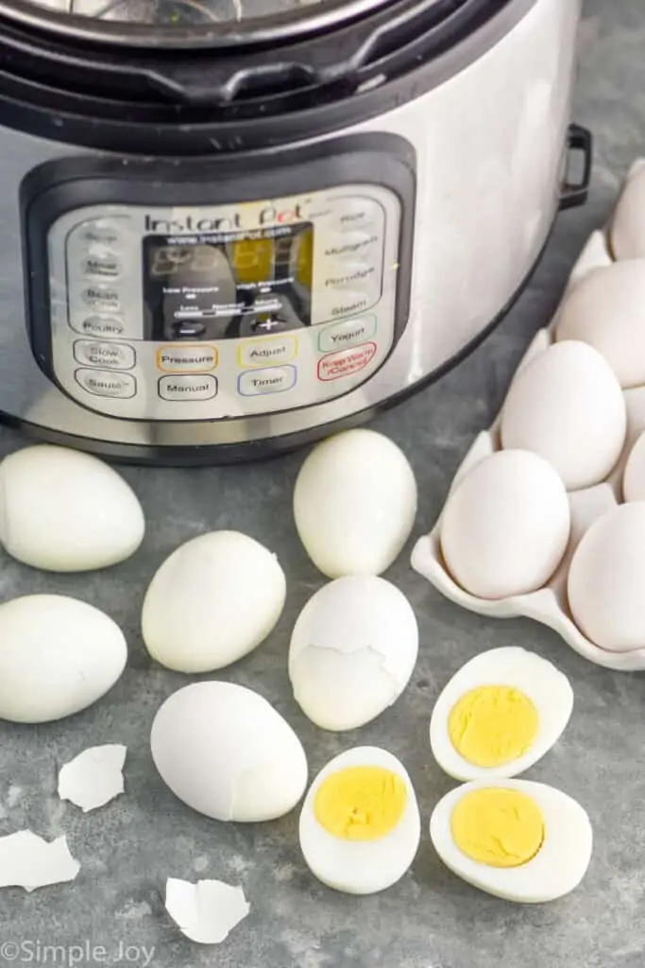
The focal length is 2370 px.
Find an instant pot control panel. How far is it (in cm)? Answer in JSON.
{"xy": [217, 299], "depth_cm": 88.5}
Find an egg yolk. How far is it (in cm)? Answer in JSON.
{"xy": [498, 827], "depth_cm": 87.3}
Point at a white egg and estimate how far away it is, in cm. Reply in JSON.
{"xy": [514, 839], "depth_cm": 87.0}
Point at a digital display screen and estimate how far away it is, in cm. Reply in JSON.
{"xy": [229, 283], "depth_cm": 88.0}
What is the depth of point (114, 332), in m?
0.90
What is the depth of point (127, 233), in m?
0.86
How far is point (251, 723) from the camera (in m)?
0.88
